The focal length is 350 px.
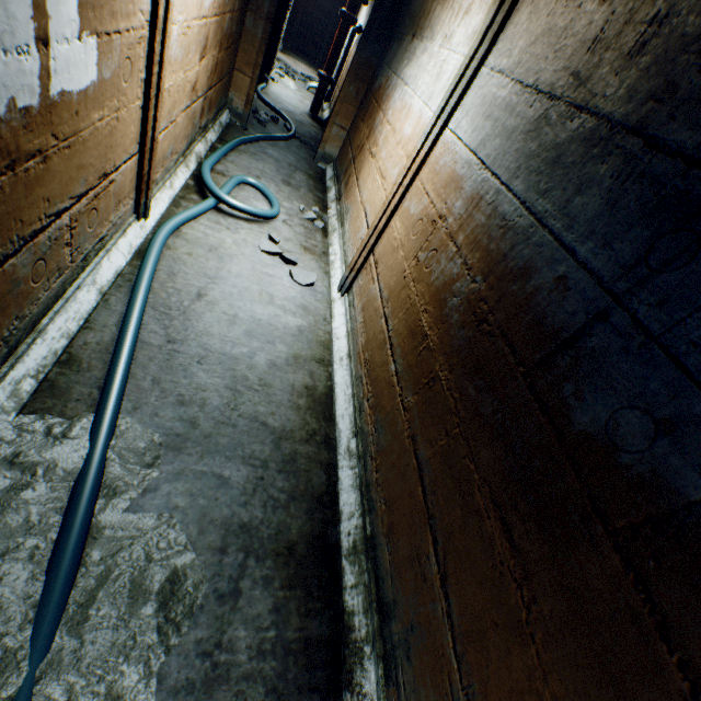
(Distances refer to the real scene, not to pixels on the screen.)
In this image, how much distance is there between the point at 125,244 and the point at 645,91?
8.98 ft

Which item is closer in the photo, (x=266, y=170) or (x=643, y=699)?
(x=643, y=699)

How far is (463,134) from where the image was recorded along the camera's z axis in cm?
201

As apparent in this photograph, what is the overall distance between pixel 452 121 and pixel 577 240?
1512mm

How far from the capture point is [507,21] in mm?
1899

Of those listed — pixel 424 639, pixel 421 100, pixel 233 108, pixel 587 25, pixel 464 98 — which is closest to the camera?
pixel 424 639

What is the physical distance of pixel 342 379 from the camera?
2480 millimetres

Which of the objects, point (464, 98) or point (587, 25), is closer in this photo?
point (587, 25)

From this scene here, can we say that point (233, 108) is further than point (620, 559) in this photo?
Yes

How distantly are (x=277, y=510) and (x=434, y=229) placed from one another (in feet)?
5.70

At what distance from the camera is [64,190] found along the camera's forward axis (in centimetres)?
151

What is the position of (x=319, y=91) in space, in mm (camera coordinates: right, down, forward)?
(-677, -5621, 7605)

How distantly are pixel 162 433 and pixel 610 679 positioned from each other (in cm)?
182

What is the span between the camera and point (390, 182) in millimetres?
2916

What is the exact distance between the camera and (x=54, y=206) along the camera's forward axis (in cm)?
147

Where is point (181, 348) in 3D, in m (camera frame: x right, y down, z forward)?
(-1.03, -0.01, 2.13)

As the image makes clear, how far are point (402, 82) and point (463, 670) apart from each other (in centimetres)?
429

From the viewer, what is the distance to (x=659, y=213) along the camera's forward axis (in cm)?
92

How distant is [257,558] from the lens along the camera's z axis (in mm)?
1581

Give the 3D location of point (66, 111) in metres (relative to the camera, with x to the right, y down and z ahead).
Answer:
(-1.09, -0.92, 1.35)

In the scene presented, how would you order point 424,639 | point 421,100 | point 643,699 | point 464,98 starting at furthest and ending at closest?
point 421,100
point 464,98
point 424,639
point 643,699

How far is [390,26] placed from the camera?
453 cm

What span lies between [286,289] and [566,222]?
88.6 inches
